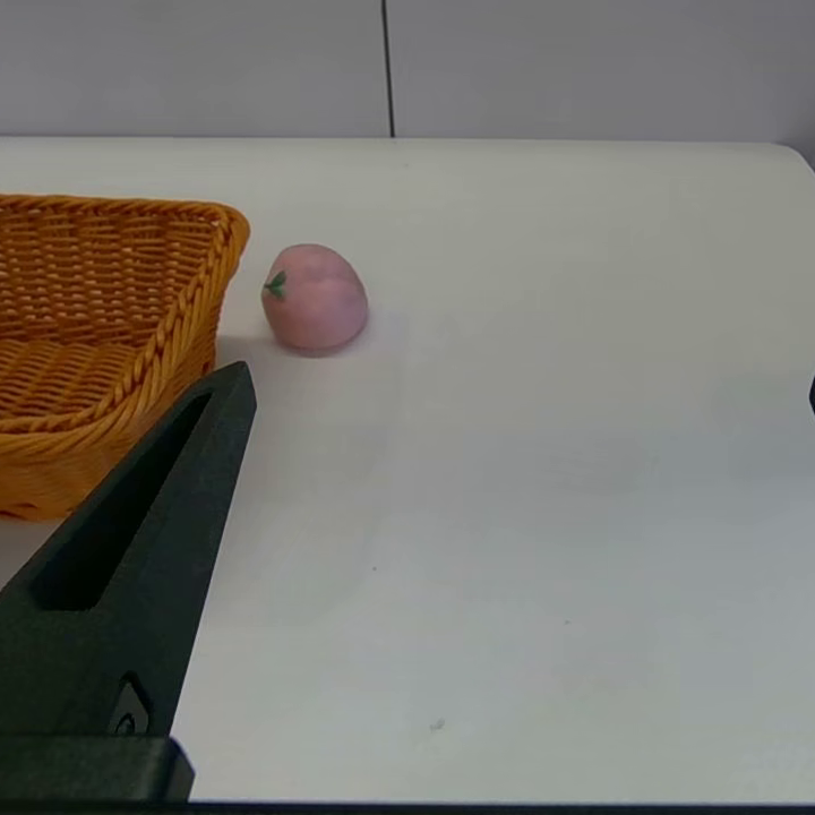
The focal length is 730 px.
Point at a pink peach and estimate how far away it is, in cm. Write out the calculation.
Location: (314, 296)
Endpoints: (296, 246), (332, 353)
Apparent span = sqrt((332 - 296)^2 + (353 - 246)^2) = 113 px
Actual span: about 6.4 cm
Distance from the camera = focal length * actual span / apparent span = 730 * 6.4 / 113 = 41.3 cm
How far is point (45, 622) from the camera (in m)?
0.073
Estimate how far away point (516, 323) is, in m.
0.445
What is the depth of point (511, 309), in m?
0.456
